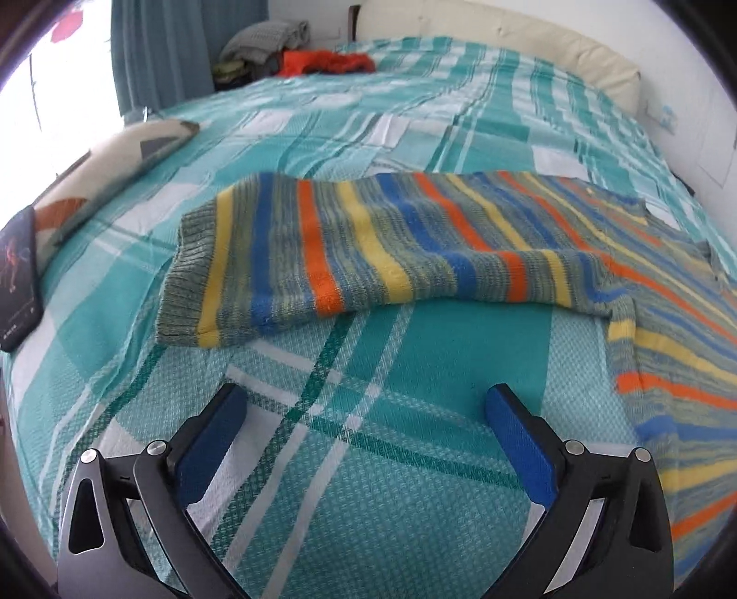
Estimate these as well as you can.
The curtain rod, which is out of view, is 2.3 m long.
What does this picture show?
A striped knitted sweater lies on a bed with a teal-and-white checked cover, with a phone and a cushion at the left and the two jaws of a gripper in the foreground.

How much distance separates the camera from the surface at <299, 363> in cm? No need to be exact. Spell it out.
Ten centimetres.

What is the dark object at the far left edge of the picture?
A phone

Which one is more distant from the lens: the teal-and-white checked bedspread at <406, 483> or the orange-red garment at <327, 62>?
The orange-red garment.

Find the distance between the surface at <299, 363> and the teal-and-white checked bedspread at <406, 483>. Give it in cm. No need to be exact. Spell it out.
Six centimetres.

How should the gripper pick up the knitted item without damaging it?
Pinch a fold of the fabric gently and lift slowly so the knit doesn't snag or stretch.

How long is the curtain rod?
The curtain rod is 2.3 m long.

